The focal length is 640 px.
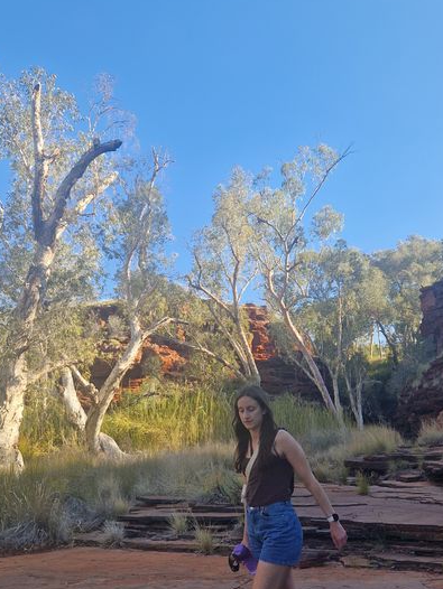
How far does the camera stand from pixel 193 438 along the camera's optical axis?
721 inches

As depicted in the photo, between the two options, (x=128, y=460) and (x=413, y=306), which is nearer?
(x=128, y=460)

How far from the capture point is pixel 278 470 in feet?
10.5

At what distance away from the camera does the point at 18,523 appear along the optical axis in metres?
8.32

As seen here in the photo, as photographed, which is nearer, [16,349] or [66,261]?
[16,349]

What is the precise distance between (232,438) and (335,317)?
31.7ft

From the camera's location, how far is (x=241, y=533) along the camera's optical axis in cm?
751

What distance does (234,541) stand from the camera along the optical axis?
7.24 metres

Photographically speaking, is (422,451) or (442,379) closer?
(422,451)

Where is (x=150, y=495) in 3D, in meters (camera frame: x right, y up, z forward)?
(-1.10, -3.15, 9.88)

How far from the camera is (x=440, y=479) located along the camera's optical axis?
9231 millimetres

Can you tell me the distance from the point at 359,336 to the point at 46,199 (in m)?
14.3

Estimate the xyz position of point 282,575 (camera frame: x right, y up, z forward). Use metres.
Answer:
(0.29, -1.34, 3.00)

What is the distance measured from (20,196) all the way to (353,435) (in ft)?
36.1

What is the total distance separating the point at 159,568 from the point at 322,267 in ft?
68.5

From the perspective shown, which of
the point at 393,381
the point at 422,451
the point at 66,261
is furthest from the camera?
the point at 393,381

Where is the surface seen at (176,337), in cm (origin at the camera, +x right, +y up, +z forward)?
(-185, -180, 2638)

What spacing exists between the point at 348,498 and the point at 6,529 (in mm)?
4465

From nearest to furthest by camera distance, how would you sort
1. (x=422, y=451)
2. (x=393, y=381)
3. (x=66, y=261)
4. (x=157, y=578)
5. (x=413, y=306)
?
(x=157, y=578)
(x=422, y=451)
(x=66, y=261)
(x=393, y=381)
(x=413, y=306)

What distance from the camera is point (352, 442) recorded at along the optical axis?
14093 mm

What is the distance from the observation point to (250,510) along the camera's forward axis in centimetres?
319

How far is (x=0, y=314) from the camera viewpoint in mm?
15305

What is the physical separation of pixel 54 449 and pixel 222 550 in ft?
36.3
